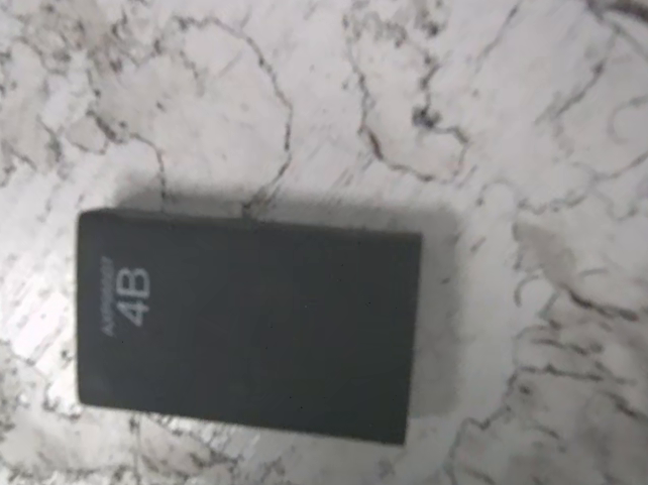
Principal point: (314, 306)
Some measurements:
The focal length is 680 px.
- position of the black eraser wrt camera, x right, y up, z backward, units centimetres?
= (-0.8, -0.4, -8.8)
